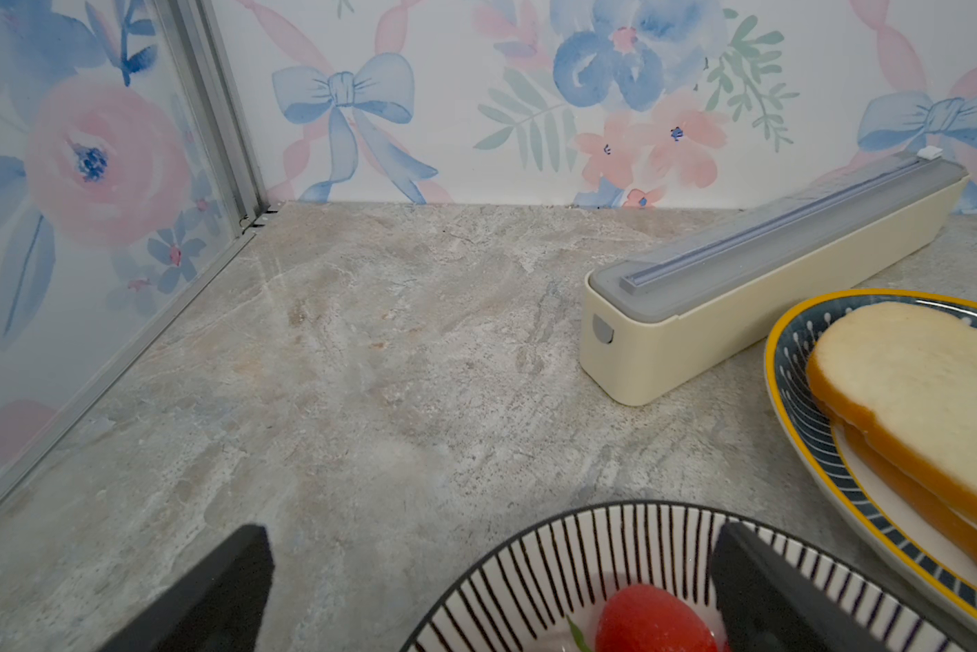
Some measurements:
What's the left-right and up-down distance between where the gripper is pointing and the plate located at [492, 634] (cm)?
left by 0.1 centimeters, then down by 8.3 centimeters

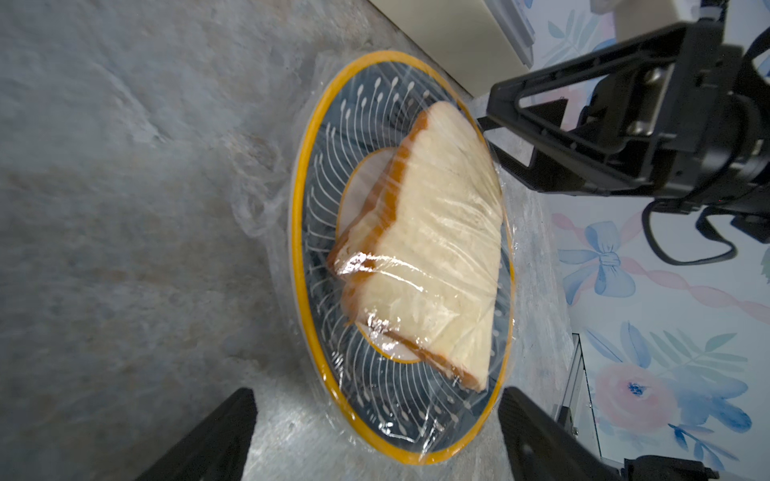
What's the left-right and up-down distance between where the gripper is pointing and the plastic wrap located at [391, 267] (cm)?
right by 0.5 centimeters, then up by 2.7 centimeters

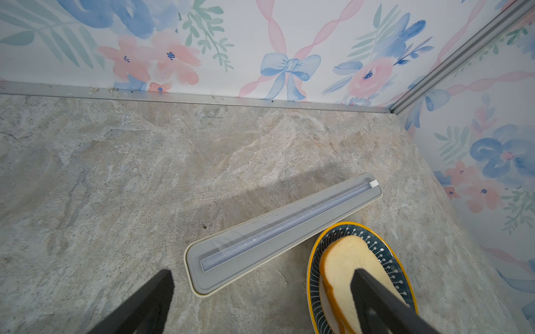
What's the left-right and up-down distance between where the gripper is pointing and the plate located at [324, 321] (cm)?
right by 8.2 centimeters, then down by 19.7 centimeters

